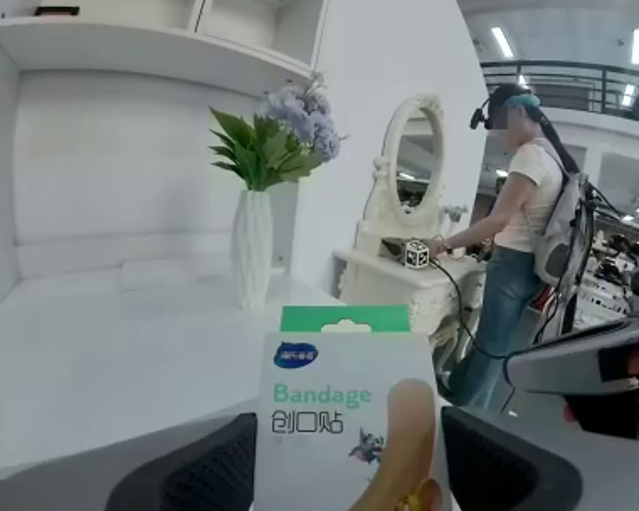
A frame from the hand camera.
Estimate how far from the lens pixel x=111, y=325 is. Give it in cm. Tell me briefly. Seen from the camera, pixel x=111, y=325 lies at a depth of 34.4 centimetres.
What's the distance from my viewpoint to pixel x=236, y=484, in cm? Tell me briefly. The z-distance from the camera to pixel x=236, y=484 is 5.8 centimetres.
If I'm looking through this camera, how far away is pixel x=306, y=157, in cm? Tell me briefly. Pixel x=306, y=157 lies at roughly 39.0 centimetres from the camera.
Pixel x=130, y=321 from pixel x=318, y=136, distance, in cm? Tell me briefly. Pixel x=130, y=321 and pixel x=318, y=136 sit about 42.0 centimetres from each other.
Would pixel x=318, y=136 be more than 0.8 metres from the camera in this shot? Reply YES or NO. NO
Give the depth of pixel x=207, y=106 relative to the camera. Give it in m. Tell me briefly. Pixel x=207, y=106 lies at roughly 0.662 metres from the camera.
